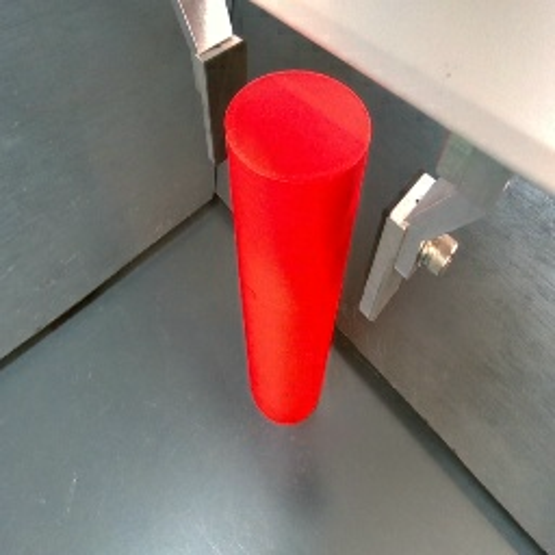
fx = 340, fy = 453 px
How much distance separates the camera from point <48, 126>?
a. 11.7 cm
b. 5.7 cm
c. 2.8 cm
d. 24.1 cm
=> d. 24.1 cm
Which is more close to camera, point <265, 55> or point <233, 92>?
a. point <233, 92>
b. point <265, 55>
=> a. point <233, 92>
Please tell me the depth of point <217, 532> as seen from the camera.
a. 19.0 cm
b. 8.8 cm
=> a. 19.0 cm
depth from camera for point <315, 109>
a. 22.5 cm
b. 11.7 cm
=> b. 11.7 cm
